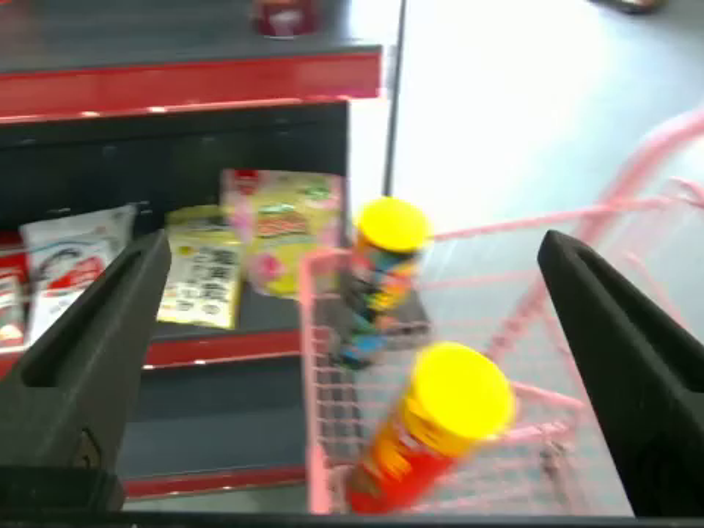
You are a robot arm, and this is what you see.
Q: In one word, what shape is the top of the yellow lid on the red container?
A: Round
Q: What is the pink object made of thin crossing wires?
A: It is a shopping cart with a wire basket.
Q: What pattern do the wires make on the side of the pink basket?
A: A grid of crossing lines
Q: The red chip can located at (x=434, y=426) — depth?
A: 31.2 centimetres.
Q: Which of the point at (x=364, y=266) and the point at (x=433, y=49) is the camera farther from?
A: The point at (x=433, y=49).
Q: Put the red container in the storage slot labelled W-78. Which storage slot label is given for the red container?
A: Slot W-78
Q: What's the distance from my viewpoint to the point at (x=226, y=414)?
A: 100.5 centimetres.
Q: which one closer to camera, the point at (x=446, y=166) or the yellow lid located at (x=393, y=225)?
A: The yellow lid located at (x=393, y=225).
